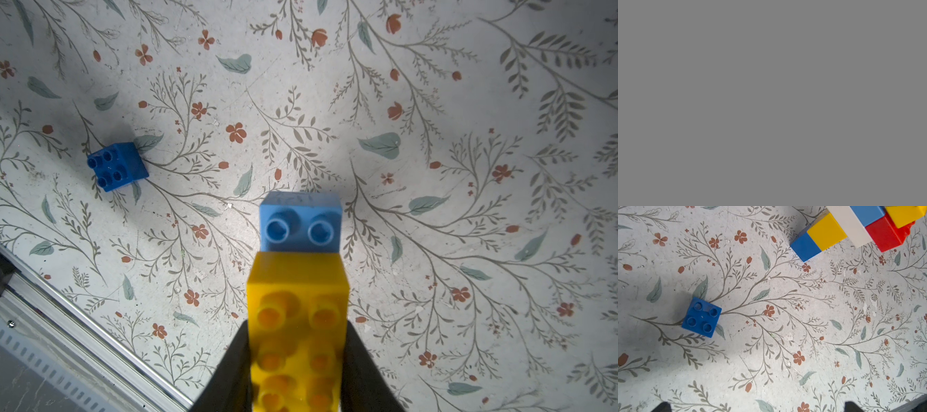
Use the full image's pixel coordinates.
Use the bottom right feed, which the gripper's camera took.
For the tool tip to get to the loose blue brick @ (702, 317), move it 5.4 cm to the left, 0.0 cm up and 9.5 cm forward.
